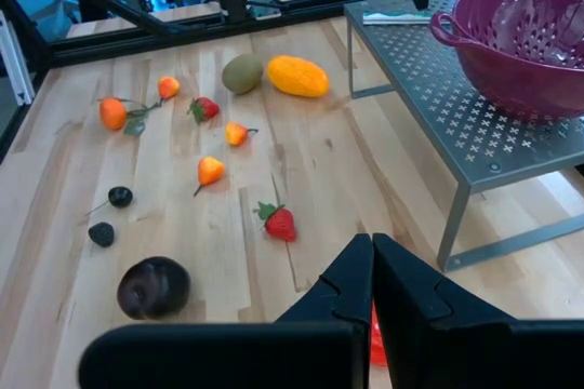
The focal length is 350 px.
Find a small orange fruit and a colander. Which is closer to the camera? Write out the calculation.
Small orange fruit: at (111, 107), depth ≈ 49.8 cm
Colander: at (558, 55), depth ≈ 30.3 cm
Compare the depths: 30.3 < 49.8
Closer: colander
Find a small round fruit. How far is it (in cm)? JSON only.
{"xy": [155, 284], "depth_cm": 30.6}
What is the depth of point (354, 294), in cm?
6.7
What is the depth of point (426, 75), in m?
0.333
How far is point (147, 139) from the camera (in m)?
0.505
